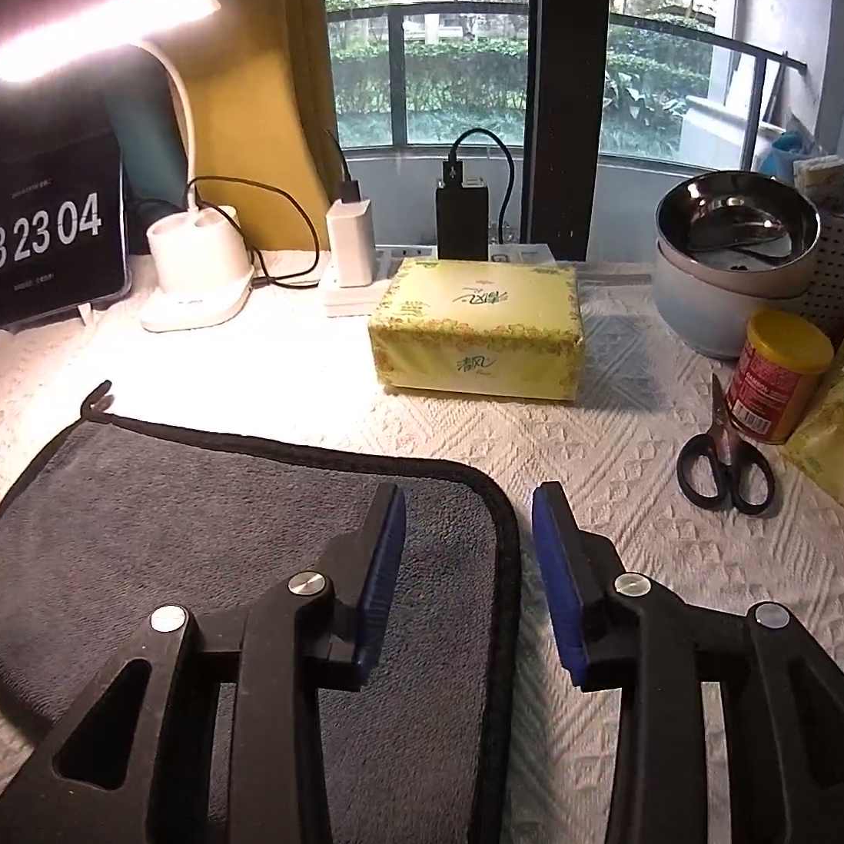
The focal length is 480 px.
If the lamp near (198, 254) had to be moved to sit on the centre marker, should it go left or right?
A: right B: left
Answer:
A
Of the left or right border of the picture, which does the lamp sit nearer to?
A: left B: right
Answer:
A
